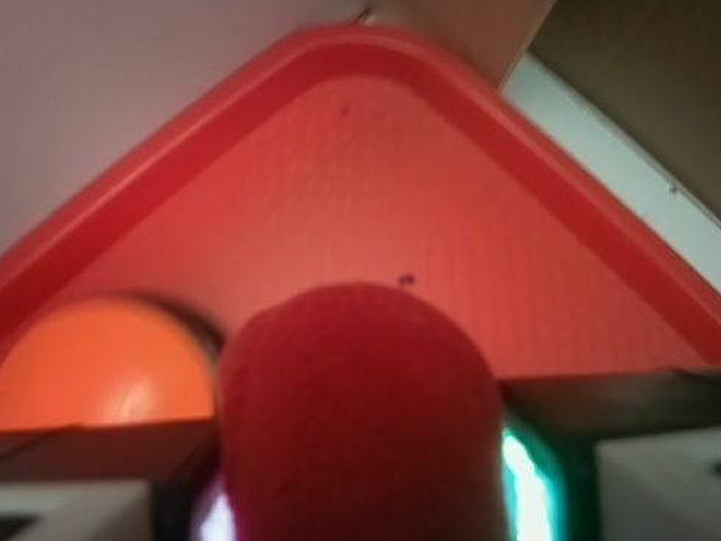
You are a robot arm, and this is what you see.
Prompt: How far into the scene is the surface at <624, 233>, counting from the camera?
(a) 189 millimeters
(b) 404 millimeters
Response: a

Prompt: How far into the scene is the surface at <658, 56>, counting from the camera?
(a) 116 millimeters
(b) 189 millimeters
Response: b

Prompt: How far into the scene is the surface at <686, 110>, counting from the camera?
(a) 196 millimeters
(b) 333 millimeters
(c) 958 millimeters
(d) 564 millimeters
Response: a

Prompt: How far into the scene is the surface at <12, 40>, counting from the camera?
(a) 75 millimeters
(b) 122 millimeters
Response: b

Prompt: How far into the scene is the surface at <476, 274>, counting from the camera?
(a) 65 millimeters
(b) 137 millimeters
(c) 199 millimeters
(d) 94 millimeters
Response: c

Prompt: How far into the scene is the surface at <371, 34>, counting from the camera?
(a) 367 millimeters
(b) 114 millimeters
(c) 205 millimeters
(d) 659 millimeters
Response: c

